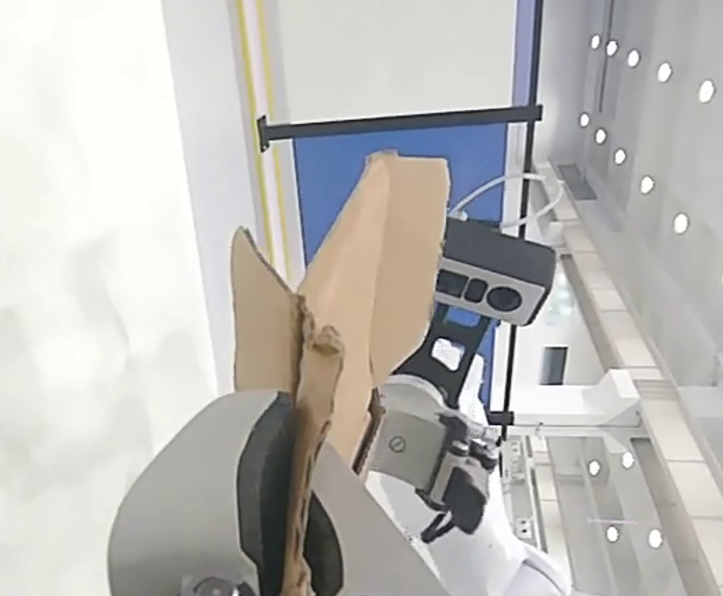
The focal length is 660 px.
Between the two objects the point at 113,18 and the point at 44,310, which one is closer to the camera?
the point at 44,310

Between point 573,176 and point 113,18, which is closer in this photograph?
point 113,18

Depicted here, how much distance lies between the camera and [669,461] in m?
6.17

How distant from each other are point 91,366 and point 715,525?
6290 mm

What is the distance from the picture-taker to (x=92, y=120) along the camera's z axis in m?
0.43

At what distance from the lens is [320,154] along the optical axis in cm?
303.4

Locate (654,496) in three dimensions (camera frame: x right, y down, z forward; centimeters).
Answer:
(279.9, 185.5, 623.2)

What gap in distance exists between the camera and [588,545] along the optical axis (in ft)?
20.01

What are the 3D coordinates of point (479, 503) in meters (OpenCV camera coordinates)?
(0.062, 0.104, 0.333)

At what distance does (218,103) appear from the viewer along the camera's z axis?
2676 millimetres

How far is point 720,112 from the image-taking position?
22.526 ft

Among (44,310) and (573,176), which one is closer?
(44,310)

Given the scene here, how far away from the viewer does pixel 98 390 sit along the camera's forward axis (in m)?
0.42

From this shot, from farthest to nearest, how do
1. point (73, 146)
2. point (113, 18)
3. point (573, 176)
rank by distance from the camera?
point (573, 176) > point (113, 18) > point (73, 146)

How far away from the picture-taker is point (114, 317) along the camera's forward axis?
1.484ft

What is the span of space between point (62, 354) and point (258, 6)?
8.989 ft

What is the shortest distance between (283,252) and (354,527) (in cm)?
320.2

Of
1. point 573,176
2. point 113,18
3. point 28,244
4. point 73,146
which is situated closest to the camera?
point 28,244

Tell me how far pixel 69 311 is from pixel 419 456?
22.5 cm

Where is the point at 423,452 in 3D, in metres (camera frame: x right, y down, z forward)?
(0.033, 0.080, 0.346)

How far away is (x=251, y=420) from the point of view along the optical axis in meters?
0.12

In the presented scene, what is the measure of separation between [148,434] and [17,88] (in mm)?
261

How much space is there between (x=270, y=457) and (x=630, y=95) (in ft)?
28.69
